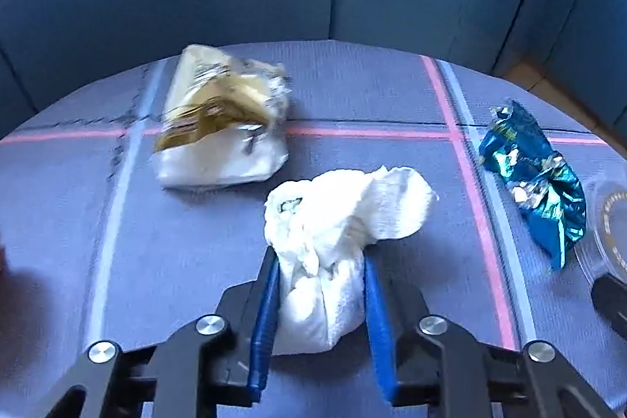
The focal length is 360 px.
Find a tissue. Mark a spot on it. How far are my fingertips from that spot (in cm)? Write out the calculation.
Where the fingertips would meet: pixel (321, 267), depth ~ 13.1 cm
Tissue: pixel (321, 221), depth ~ 10.9 cm
Forward = object depth - fingertip depth = 10.9 - 13.1 = -2.2 cm
Right of the fingertips ~ 0.0 cm
Down from the fingertips ~ -2.0 cm
Distance = sqrt(forward**2 + right**2 + down**2) = sqrt((-2.2)**2 + 0.0**2 + (-2.0)**2) = 3.0 cm
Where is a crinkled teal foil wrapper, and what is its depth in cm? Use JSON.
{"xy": [515, 150], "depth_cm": 14.2}
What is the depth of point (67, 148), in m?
0.156
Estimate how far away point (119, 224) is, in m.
0.136
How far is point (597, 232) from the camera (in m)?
0.147
